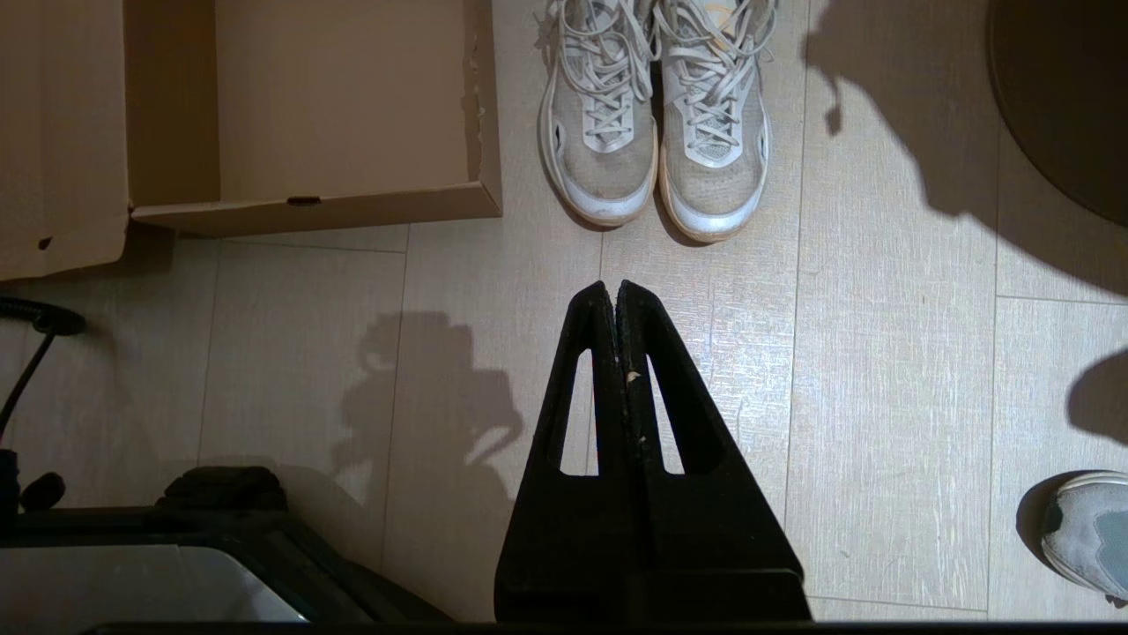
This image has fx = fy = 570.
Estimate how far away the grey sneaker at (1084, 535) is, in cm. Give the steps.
Actual size ≈ 10.2 cm
Edges: (1084, 474), (1084, 586)
Size in pixels = 586 - 474 = 112 px
Distance = focal length * actual size / size in pixels = 570 * 10.2 / 112 = 51.9 cm
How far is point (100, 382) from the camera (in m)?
0.607
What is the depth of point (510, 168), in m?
0.606
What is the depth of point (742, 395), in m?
0.584
